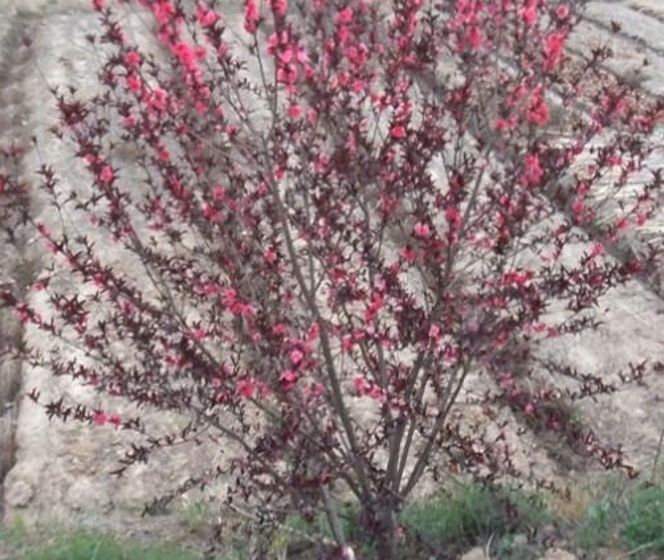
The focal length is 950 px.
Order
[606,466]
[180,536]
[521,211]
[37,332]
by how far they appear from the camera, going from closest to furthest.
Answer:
[521,211] < [606,466] < [180,536] < [37,332]

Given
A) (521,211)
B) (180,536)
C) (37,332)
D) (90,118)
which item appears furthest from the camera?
(90,118)

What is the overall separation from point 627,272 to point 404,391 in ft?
3.62

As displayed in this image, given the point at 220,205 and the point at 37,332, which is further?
the point at 37,332

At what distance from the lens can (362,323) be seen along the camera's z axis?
14.2ft

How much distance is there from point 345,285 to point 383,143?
0.65 metres

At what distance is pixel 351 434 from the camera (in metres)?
4.40

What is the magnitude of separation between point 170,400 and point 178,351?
0.29m

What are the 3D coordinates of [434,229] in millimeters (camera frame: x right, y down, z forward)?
(435, -214, 4069)

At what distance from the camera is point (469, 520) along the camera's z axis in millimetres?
4889

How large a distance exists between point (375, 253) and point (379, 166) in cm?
56

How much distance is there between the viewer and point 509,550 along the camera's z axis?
4.47 m

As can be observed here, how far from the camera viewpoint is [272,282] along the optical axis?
4455mm

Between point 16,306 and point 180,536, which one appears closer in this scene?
point 16,306

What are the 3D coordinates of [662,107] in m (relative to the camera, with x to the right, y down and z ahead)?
(1.41, -0.74, 4.11)

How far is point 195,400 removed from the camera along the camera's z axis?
250 inches

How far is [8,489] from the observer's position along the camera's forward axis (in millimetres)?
7041

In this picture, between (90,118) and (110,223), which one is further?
(90,118)

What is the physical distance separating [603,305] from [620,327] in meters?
0.37

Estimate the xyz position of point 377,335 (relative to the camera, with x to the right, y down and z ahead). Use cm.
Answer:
(19, 23, 400)

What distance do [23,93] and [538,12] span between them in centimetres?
1105

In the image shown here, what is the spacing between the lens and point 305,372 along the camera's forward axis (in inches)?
165

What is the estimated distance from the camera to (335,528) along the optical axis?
463 centimetres
